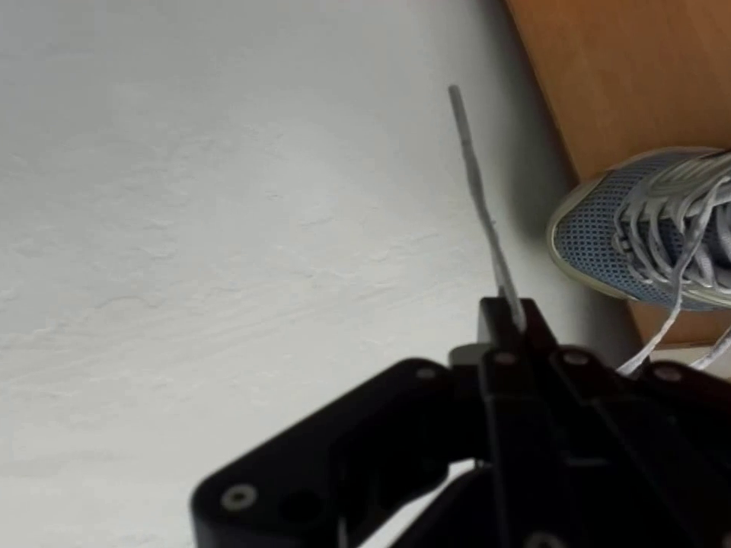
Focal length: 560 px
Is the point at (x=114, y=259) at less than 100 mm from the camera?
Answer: no
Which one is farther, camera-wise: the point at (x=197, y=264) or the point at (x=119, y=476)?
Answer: the point at (x=197, y=264)
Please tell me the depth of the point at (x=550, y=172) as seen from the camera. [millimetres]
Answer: 439 mm
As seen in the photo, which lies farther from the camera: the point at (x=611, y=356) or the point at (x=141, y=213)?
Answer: the point at (x=611, y=356)
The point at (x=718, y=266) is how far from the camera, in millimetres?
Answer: 256 mm
